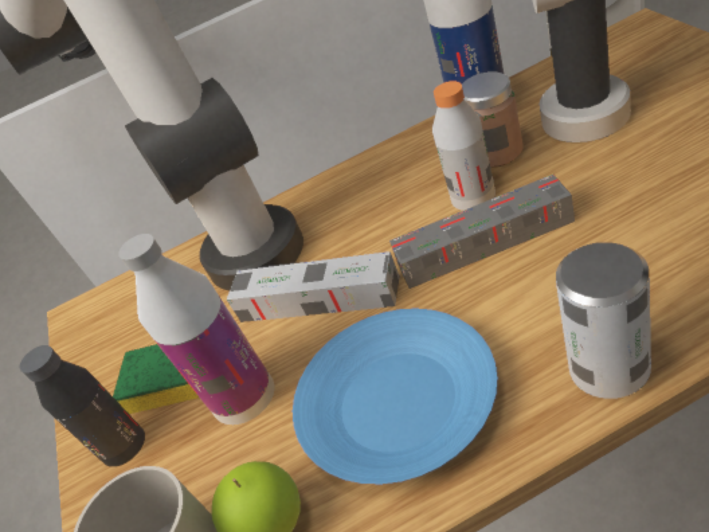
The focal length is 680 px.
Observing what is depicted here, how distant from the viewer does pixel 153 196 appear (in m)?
1.178

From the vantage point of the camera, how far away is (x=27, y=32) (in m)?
0.828

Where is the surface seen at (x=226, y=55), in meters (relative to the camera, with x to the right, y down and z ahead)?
(-0.201, -0.329, 1.095)

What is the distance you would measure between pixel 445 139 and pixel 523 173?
0.131 meters

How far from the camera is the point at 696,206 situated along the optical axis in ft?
2.222

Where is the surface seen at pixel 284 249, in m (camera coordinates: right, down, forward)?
(-0.080, -0.019, 0.786)

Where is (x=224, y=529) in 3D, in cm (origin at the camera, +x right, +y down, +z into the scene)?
(-9.9, 20.2, 52.0)

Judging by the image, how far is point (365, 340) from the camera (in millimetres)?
665

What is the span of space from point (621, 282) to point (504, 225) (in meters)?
0.224

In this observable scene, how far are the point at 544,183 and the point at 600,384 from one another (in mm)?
254

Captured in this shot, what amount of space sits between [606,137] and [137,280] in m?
0.554

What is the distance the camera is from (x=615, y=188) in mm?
732

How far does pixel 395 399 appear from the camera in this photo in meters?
0.616

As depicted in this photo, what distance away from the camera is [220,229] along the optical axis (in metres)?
0.768

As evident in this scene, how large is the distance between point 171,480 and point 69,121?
70.9cm

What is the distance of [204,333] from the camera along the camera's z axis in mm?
583

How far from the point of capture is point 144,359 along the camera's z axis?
723 millimetres
